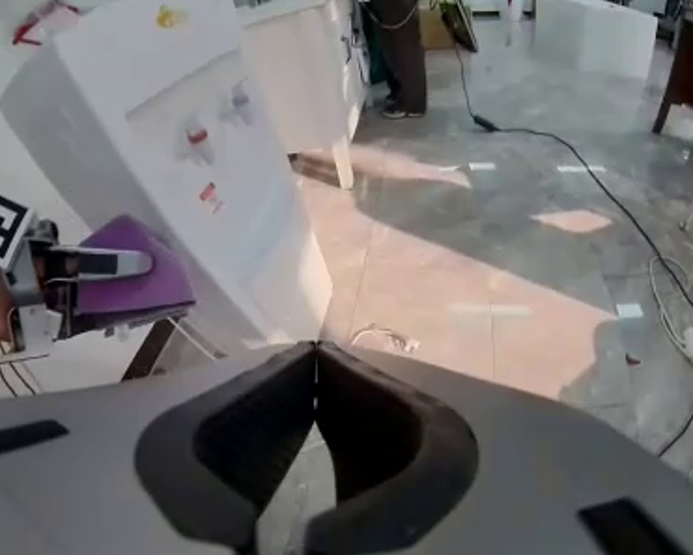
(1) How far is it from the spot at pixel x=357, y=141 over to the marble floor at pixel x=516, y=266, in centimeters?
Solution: 101.0 centimeters
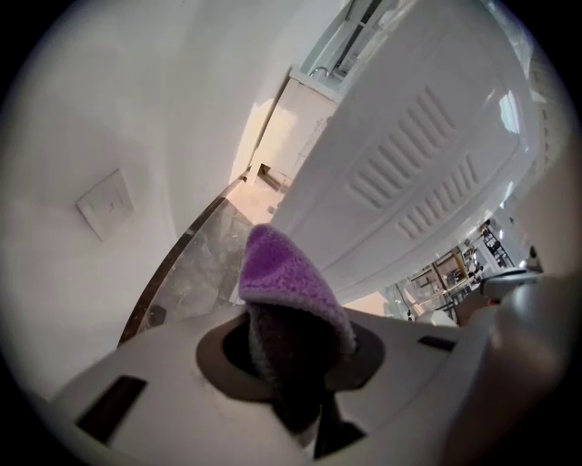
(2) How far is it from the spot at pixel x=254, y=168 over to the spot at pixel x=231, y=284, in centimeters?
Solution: 77.8 centimeters
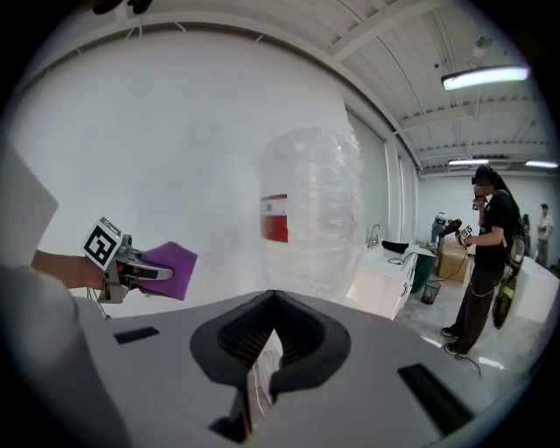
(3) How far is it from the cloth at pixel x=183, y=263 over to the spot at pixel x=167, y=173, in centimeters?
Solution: 48.4 centimeters
